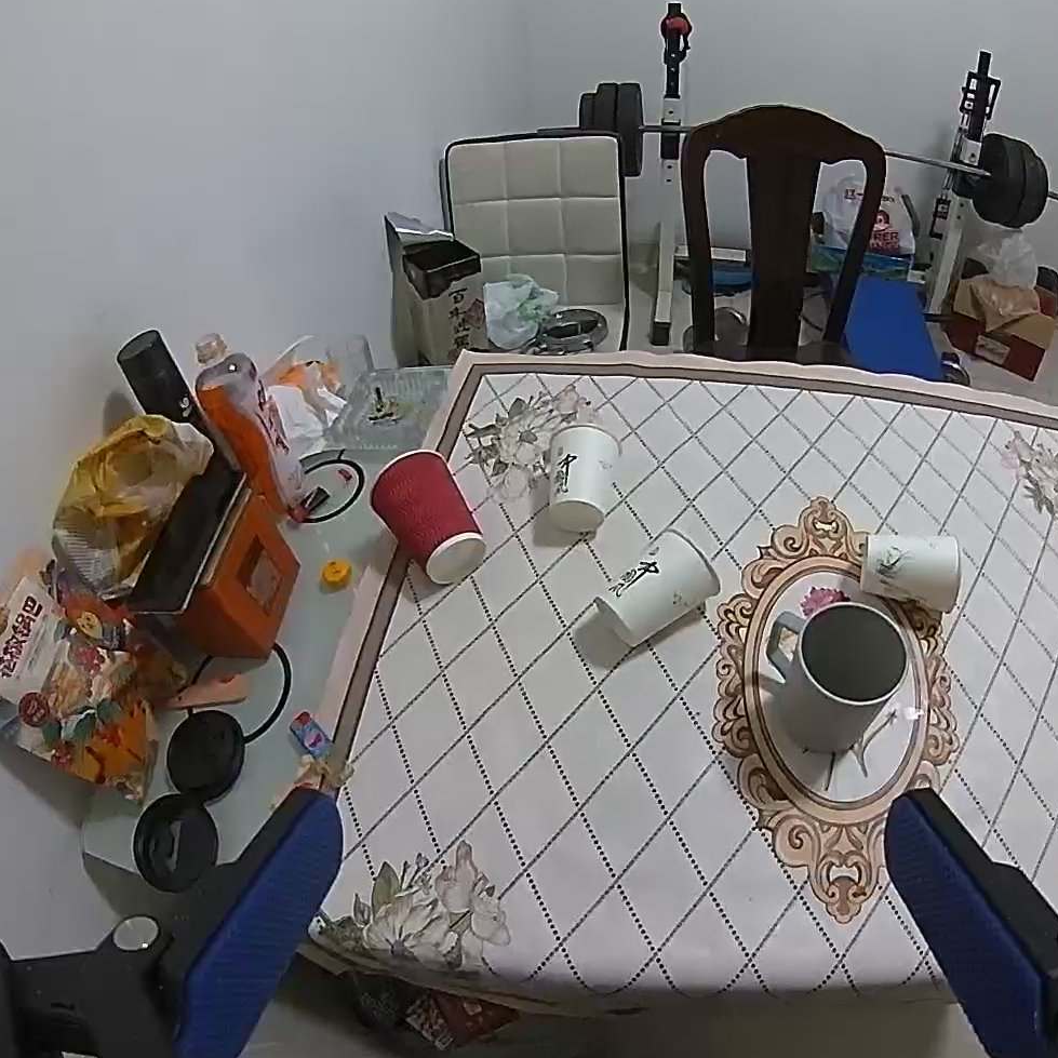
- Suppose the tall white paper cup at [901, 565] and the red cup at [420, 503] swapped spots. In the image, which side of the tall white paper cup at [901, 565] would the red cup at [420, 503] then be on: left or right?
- Right
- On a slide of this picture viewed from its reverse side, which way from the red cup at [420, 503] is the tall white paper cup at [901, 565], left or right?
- Left
